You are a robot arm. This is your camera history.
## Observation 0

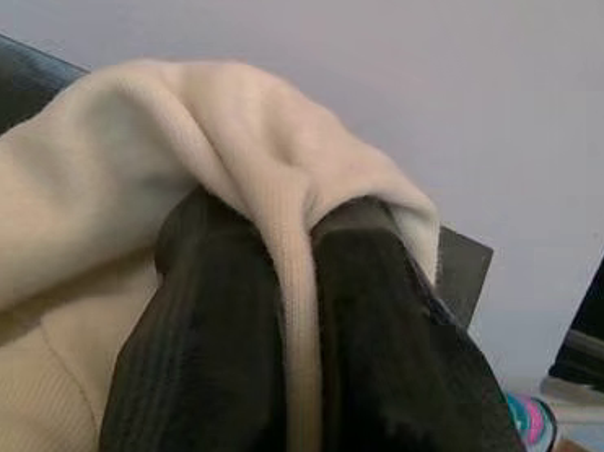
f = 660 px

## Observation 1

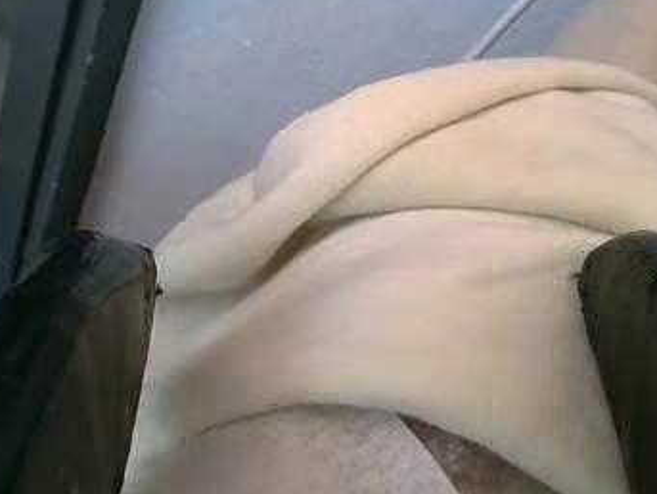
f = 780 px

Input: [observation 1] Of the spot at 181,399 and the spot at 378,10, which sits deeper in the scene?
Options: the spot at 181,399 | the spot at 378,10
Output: the spot at 378,10
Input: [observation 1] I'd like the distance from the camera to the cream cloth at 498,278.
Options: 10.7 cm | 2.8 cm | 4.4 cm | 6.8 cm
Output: 10.7 cm
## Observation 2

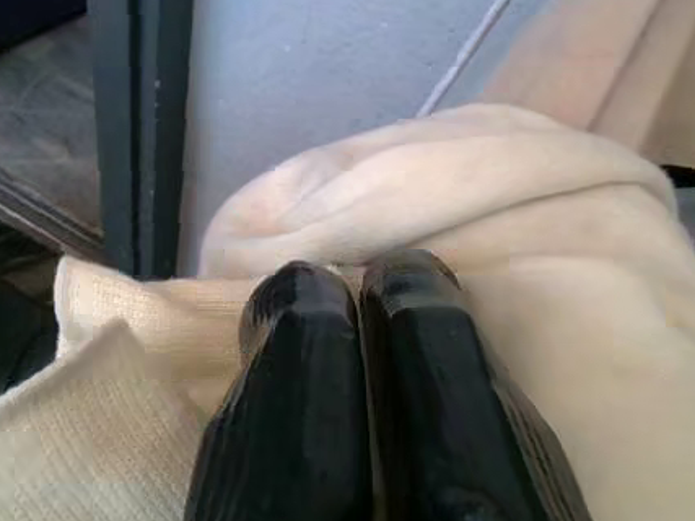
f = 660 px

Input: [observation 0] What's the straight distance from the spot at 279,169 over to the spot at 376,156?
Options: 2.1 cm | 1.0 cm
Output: 2.1 cm
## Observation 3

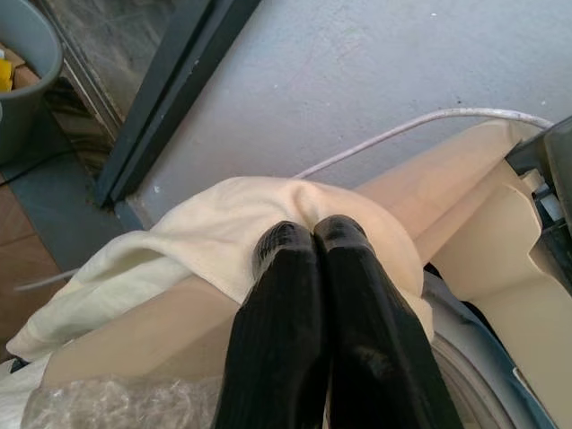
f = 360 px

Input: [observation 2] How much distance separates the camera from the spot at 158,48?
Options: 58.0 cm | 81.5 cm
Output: 58.0 cm
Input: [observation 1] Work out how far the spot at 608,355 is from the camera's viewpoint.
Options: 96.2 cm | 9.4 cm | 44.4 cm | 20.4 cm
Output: 9.4 cm
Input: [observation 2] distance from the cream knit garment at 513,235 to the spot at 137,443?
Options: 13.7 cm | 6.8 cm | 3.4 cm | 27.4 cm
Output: 6.8 cm
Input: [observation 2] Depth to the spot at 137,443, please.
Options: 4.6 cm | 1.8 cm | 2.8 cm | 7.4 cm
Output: 7.4 cm
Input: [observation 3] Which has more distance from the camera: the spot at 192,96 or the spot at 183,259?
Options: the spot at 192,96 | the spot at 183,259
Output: the spot at 192,96
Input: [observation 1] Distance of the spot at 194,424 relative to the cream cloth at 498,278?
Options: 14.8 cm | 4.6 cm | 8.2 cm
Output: 4.6 cm
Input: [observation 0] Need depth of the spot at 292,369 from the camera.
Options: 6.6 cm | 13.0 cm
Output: 6.6 cm
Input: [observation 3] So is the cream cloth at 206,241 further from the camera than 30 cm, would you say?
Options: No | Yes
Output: No
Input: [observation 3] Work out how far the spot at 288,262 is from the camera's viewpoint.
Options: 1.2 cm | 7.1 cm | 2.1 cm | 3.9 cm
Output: 7.1 cm
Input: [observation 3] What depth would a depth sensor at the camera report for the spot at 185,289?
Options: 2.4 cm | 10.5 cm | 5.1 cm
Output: 10.5 cm
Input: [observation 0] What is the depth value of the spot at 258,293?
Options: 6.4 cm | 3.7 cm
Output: 6.4 cm
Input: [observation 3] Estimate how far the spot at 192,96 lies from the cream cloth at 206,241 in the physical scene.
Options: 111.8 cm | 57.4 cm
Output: 57.4 cm
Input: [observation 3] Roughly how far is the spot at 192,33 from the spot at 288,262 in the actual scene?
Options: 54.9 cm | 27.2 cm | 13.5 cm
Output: 54.9 cm
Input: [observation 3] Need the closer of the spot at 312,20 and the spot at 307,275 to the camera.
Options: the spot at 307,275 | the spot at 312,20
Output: the spot at 307,275
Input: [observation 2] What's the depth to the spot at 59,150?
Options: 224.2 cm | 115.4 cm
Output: 115.4 cm
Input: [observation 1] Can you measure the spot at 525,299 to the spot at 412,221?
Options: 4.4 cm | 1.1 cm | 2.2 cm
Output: 2.2 cm
